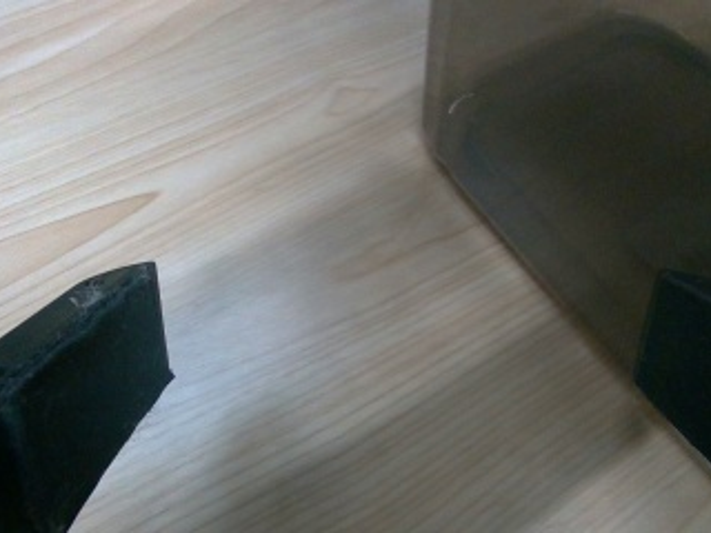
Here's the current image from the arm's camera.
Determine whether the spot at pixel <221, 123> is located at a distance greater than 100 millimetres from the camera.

yes

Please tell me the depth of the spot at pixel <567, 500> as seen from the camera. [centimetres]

11.9 centimetres

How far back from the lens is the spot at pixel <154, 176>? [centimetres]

15.6 centimetres

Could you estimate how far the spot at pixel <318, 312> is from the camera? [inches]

5.4 inches

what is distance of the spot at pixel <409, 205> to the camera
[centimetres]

15.4 centimetres

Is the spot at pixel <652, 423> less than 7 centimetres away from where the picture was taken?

no

